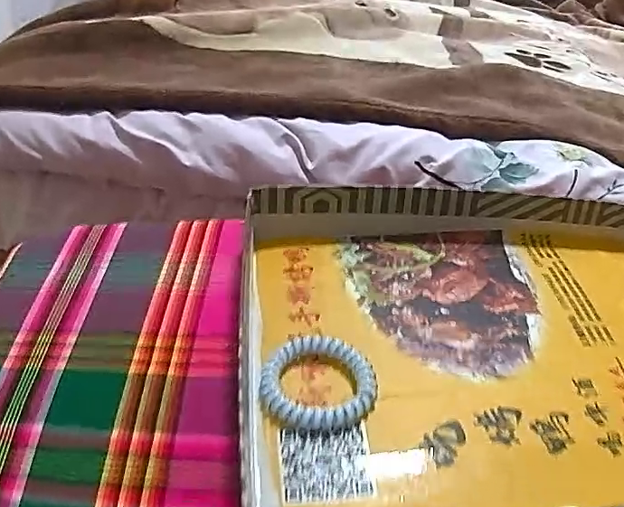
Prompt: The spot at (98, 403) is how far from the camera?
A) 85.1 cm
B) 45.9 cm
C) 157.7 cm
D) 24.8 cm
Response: D)

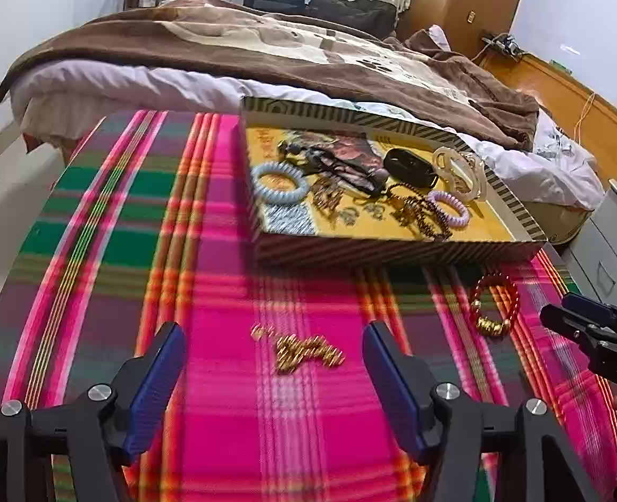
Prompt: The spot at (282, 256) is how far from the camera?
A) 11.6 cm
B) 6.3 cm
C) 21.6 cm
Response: C)

